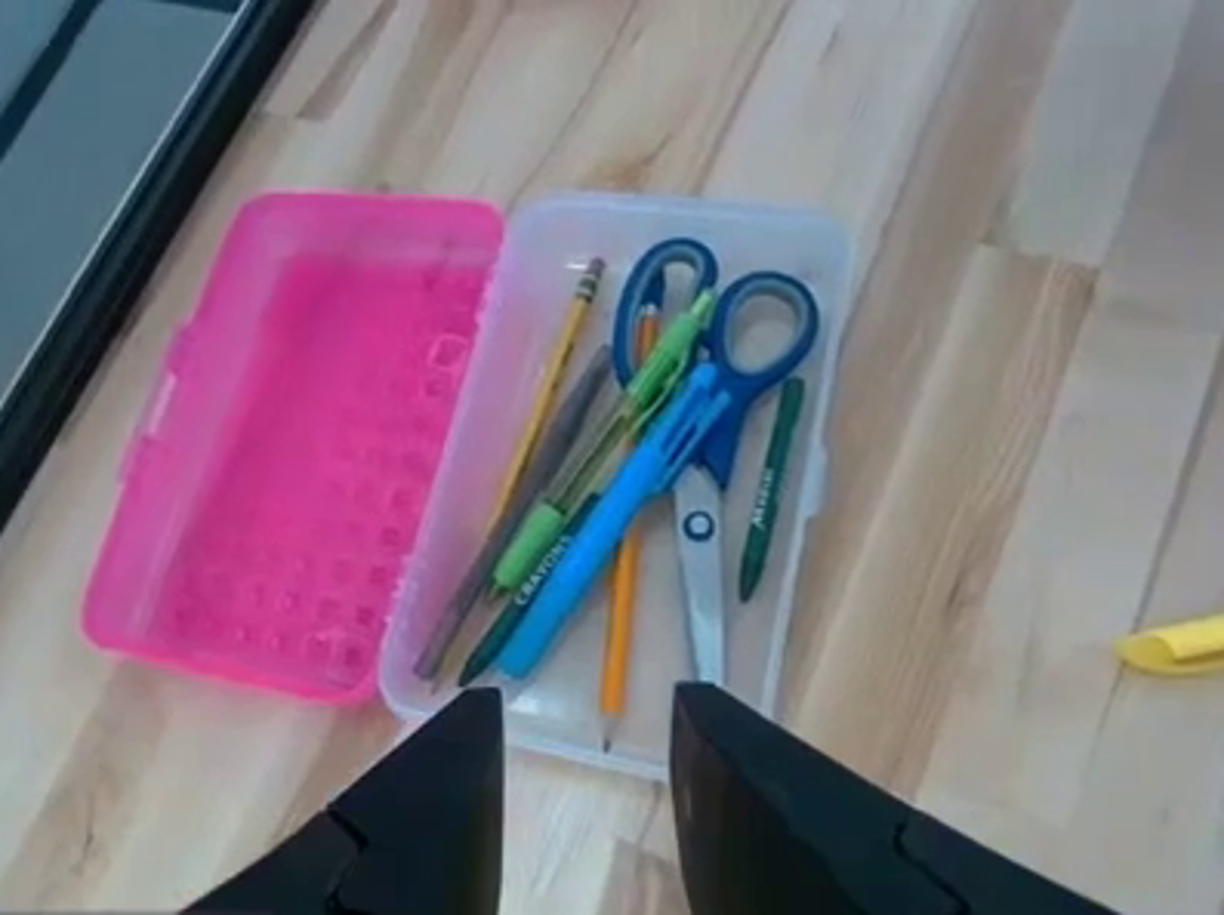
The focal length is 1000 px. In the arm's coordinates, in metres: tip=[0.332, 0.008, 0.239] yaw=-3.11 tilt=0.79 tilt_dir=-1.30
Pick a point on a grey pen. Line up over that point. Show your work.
Grey pen: pixel (565, 426)
Where the gripper would land: (702, 907)
Error right in the image ≈ -0.037 m
Error up in the image ≈ 0.173 m
Image right, in the arm's axes = (cos(yaw), sin(yaw)) = (cos(-3.11), sin(-3.11)) = (-1.000, -0.032)
Image up, in the arm's axes = (-sin(yaw), cos(yaw)) = (0.032, -1.000)
Move = error right · image right + error up · image up = -0.037 · (-1.000, -0.032) + 0.173 · (0.032, -1.000) = (0.043, -0.172) m
New position = tip + move = (0.332, 0.008) + (0.043, -0.172) = (0.375, -0.164) m
Distance to move = √(0.043² + (-0.172)²) = 0.177 m
Already lined up (within 0.02 m)? 0.177 ≥ 0.02, so no
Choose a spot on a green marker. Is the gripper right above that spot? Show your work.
Green marker: pixel (763, 516)
Where the gripper would land: (702, 907)
Error right in the image ≈ 0.032 m
Error up in the image ≈ 0.131 m
Image right, in the arm's axes = (cos(yaw), sin(yaw)) = (cos(-3.11), sin(-3.11)) = (-1.000, -0.032)
Image up, in the arm's axes = (-sin(yaw), cos(yaw)) = (0.032, -1.000)
Move = error right · image right + error up · image up = 0.032 · (-1.000, -0.032) + 0.131 · (0.032, -1.000) = (-0.028, -0.132) m
New position = tip + move = (0.332, 0.008) + (-0.028, -0.132) = (0.304, -0.124) m
Distance to move = √((-0.028)² + (-0.132)²) = 0.135 m
Lined up (within 0.02 m)? 0.135 ≥ 0.02, so no
